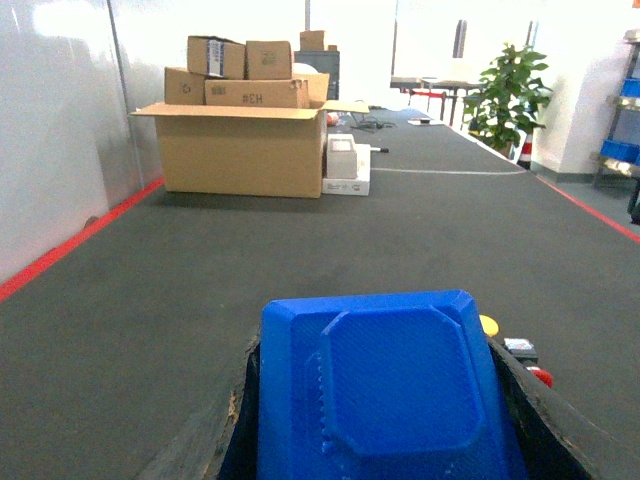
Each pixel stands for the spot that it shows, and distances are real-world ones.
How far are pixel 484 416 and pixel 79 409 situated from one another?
21.18 inches

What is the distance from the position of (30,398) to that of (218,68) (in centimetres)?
89.8

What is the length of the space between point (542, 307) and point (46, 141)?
101.5 centimetres

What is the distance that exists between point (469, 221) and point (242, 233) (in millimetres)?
575

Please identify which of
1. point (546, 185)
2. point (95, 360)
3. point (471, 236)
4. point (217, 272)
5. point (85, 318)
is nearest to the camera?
point (95, 360)

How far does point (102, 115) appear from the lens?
1031mm

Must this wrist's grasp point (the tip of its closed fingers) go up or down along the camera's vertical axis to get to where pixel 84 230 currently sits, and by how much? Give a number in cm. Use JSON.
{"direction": "up", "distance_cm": 6.5}

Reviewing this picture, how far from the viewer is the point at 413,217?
42.01 inches

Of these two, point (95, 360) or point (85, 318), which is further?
point (85, 318)

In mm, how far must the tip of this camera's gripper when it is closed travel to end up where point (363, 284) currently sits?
651

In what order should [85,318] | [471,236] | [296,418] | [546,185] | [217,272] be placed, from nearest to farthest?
[296,418] < [85,318] < [217,272] < [471,236] < [546,185]

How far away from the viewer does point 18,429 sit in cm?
44.7

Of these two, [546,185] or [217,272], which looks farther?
[546,185]

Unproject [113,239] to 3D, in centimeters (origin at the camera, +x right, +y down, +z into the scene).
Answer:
(-48.0, -2.0, 90.3)

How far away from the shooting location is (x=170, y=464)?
0.197 feet

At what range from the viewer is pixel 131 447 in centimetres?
43.0

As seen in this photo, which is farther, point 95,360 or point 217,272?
point 217,272

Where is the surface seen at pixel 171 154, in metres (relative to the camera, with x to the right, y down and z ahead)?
(-0.444, -0.267, 1.144)

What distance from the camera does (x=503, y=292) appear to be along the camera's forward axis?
0.733m

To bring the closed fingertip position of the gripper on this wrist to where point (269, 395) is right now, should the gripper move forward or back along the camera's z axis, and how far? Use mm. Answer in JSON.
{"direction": "back", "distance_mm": 27}

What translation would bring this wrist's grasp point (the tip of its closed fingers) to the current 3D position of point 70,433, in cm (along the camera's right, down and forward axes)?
(-29.3, 18.2, 34.4)

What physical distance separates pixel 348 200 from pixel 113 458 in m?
0.883

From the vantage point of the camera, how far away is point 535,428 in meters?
0.069

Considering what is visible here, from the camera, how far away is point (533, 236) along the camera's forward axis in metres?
0.972

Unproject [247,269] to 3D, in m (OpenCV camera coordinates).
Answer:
(-0.158, 0.041, 0.791)

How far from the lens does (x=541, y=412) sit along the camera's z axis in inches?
2.69

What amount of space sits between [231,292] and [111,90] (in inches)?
28.70
